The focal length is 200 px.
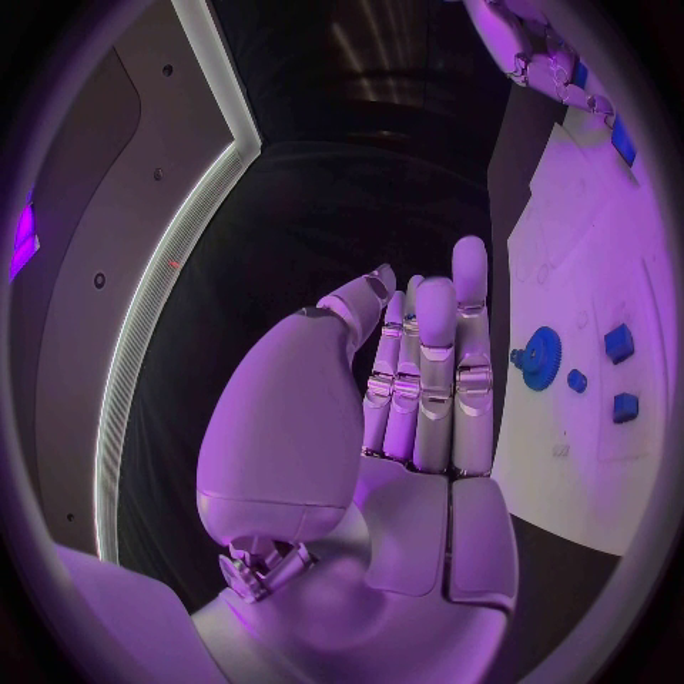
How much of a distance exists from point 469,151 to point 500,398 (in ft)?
4.10

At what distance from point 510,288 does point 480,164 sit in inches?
41.76

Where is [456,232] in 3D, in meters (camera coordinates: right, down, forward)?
(0.501, -0.393, 0.722)

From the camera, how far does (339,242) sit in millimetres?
857

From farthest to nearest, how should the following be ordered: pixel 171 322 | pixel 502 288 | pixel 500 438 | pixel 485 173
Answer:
pixel 171 322
pixel 485 173
pixel 502 288
pixel 500 438

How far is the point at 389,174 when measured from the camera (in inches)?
35.94

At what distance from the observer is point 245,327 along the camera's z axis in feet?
2.83

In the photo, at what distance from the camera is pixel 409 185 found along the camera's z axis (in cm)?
85.8

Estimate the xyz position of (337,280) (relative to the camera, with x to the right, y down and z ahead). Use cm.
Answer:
(-3.1, -21.5, 80.5)

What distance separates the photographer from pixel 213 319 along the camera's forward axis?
930 mm

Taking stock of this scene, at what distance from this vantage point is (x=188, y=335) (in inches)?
37.18

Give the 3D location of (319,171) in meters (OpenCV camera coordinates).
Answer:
(-0.158, -0.895, 1.066)

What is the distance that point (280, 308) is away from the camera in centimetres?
84.2

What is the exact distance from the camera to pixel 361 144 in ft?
3.48

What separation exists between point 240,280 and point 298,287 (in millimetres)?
394

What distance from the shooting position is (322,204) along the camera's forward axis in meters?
0.96

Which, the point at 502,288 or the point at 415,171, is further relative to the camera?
the point at 415,171

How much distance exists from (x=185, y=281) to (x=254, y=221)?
633 mm

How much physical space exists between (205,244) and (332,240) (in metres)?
1.06

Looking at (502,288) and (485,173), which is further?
(485,173)

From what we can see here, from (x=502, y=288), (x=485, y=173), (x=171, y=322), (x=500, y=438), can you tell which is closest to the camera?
(x=500, y=438)

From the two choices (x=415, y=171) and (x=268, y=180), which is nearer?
(x=415, y=171)

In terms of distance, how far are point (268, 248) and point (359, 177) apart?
24.20 inches
